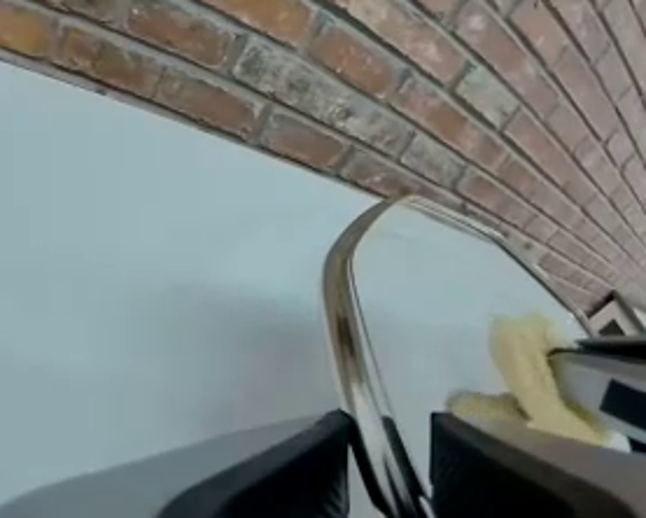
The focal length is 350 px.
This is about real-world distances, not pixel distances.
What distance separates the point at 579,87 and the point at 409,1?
32.8cm

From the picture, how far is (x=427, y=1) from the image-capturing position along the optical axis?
1.062 ft

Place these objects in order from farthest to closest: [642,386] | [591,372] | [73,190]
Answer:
1. [73,190]
2. [591,372]
3. [642,386]

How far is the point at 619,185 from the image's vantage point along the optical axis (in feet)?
2.05

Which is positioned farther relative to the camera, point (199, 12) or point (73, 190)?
point (199, 12)

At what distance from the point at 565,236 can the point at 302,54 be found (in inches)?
28.77

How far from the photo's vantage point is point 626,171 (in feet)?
1.95

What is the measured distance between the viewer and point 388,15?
33.2cm

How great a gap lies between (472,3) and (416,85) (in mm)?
120

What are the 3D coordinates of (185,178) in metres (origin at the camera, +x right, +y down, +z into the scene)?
(-0.095, -0.054, 0.237)

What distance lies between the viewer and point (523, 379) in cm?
16.5

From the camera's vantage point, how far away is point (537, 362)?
165mm

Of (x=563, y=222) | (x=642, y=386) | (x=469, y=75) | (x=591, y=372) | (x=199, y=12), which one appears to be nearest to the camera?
(x=642, y=386)

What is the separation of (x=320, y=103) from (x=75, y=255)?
0.32 meters

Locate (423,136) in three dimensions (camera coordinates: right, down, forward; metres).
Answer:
(0.136, -0.171, 0.456)

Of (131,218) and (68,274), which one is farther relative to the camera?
(131,218)

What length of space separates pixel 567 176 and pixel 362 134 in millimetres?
444

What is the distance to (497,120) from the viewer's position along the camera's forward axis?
1.490 ft

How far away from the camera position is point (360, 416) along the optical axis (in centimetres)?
10.6

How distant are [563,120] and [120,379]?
64.5 centimetres

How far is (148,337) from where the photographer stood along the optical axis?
0.515 feet

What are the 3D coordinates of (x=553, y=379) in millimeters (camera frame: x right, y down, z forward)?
(123, 68, 161)

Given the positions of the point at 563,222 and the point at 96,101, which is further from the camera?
the point at 563,222
